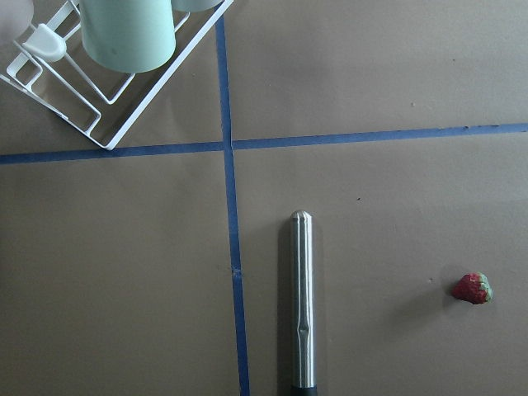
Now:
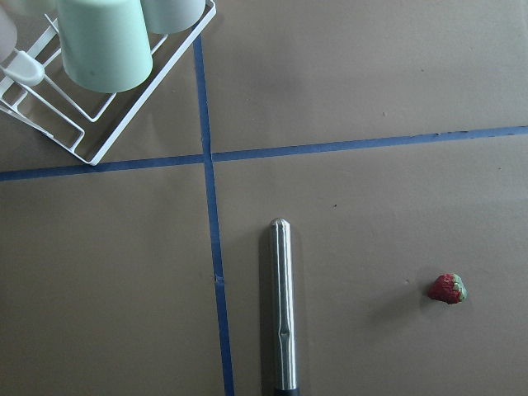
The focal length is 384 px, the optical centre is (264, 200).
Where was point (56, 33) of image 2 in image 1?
[73, 9]
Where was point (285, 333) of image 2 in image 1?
[304, 330]
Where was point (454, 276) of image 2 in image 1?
[481, 276]
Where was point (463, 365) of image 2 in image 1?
[485, 367]
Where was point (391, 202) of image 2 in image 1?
[417, 197]
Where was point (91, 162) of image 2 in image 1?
[107, 146]
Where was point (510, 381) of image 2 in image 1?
out of view
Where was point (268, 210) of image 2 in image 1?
[289, 202]
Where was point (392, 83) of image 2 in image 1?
[422, 73]
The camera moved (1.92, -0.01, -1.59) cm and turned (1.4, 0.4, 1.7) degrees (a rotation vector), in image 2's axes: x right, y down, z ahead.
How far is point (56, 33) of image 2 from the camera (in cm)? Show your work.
Same point in image 1: (73, 9)
Lens distortion: small
Corrected for the turn = (73, 9) rotated by (-1.4, -0.4, -1.7) degrees = (66, 26)
Parallax in x = 66 − 56 = 10 px
Pixels from centre = 66 − 264 = -198 px
Depth = (focal length × move right − pixels from centre × move ahead) / parallax = (384 × 1.92 − (-198) × (-1.59)) / 10 = (737.28 − 314.82) / 10 = 422.46 / 10 = 42.2 cm
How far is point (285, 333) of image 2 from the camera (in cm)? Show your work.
Same point in image 1: (304, 330)
Lens distortion: small
Corrected for the turn = (304, 330) rotated by (-1.4, -0.4, -1.7) degrees = (306, 339)
Parallax in x = 306 − 285 = 21 px
Pixels from centre = 306 − 264 = 42 px
Depth = (focal length × move right − pixels from centre × move ahead) / parallax = (384 × 1.92 − 42 × (-1.59)) / 21 = (737.28 − (-66.78)) / 21 = 804.06 / 21 = 38.3 cm
